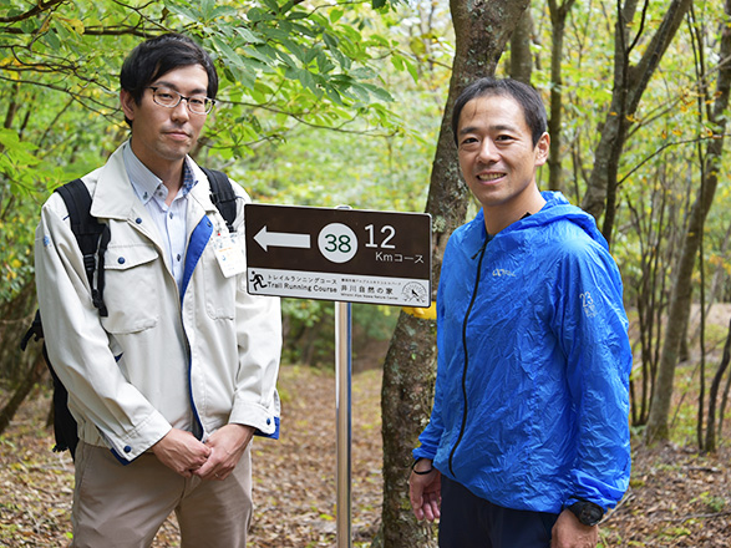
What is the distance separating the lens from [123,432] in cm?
210

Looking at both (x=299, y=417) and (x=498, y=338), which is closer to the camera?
(x=498, y=338)

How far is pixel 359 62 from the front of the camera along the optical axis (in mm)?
3759

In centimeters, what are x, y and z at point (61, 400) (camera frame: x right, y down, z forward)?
(-93, 39, 228)

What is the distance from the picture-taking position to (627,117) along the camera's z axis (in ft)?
13.9

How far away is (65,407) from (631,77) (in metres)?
4.55

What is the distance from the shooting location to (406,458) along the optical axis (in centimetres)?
313

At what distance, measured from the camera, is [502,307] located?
1933 millimetres

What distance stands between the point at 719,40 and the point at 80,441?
6693 millimetres

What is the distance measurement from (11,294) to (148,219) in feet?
17.7

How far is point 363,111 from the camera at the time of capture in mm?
3886

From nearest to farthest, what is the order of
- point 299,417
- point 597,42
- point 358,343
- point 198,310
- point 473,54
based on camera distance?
point 198,310
point 473,54
point 597,42
point 299,417
point 358,343

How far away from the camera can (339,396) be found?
92.9 inches

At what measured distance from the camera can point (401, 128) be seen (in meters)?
4.27

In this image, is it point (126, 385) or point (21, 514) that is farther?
point (21, 514)

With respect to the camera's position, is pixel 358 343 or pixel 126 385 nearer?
pixel 126 385

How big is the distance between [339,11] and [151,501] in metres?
2.25

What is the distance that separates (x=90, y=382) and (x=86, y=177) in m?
0.63

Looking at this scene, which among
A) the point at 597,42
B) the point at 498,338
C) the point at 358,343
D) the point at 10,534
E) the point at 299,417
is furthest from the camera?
the point at 358,343

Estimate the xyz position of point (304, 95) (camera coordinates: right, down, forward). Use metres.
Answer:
(-0.33, -0.96, 3.97)

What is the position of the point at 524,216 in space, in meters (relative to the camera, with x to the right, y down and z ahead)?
(0.44, -0.16, 2.03)

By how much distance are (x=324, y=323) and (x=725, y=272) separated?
38.1ft

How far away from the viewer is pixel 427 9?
883 centimetres
